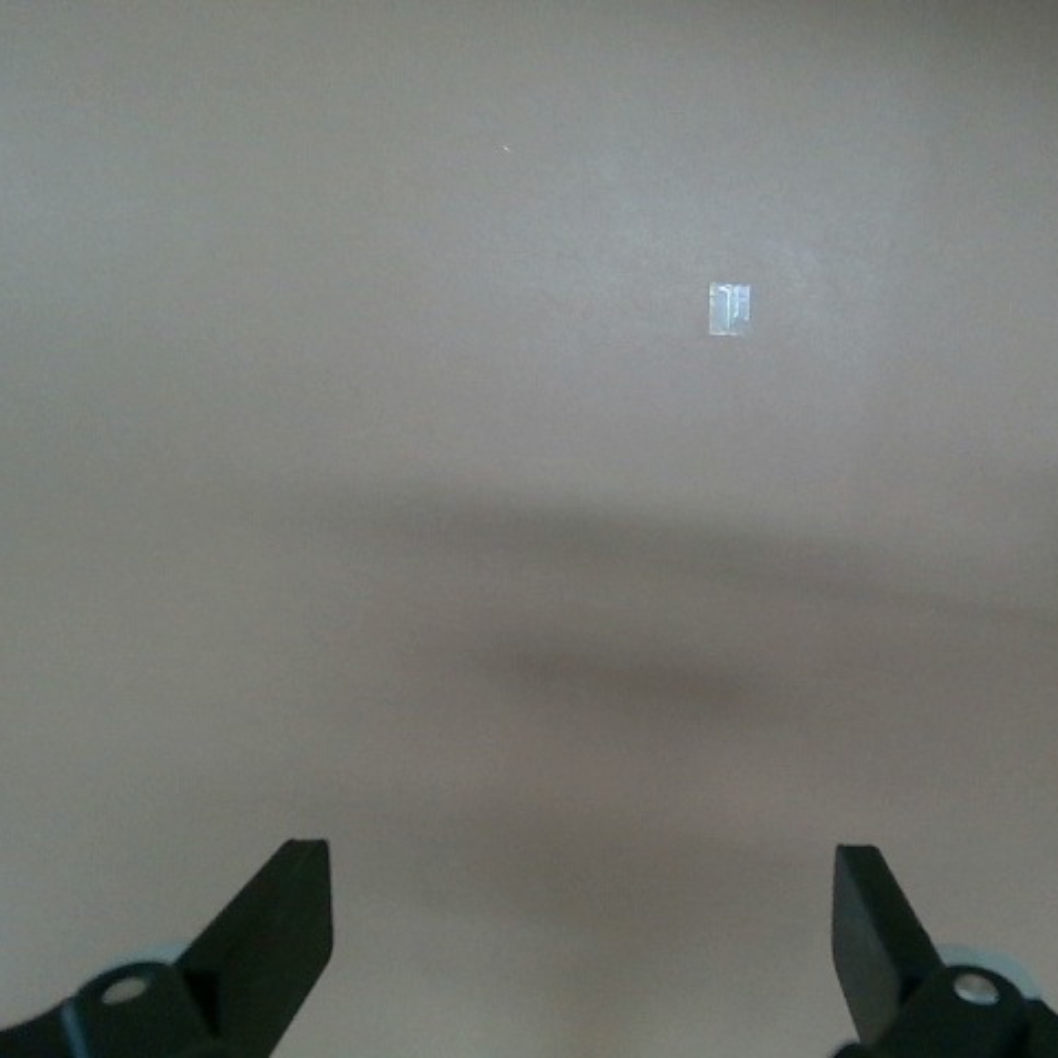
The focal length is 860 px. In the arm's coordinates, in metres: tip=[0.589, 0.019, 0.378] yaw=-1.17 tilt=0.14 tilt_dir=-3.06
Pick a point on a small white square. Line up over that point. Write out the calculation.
Small white square: pixel (728, 296)
Going straight down, the gripper lands at: (650, 503)
Error right in the image ≈ 0.049 m
Error up in the image ≈ 0.126 m
Image right, in the arm's axes = (cos(yaw), sin(yaw)) = (cos(-1.17), sin(-1.17)) = (0.390, -0.921)
Image up, in the arm's axes = (-sin(yaw), cos(yaw)) = (0.921, 0.390)
Move = error right × image right + error up × image up = 0.049 × (0.390, -0.921) + 0.126 × (0.921, 0.390) = (0.135, 0.004) m
New position = tip + move = (0.589, 0.019) + (0.135, 0.004) = (0.724, 0.023) m
Length of the move = √(0.135² + 0.004²) = 0.135 m
Already lined up (within 0.02 m)? 0.135 ≥ 0.02, so no
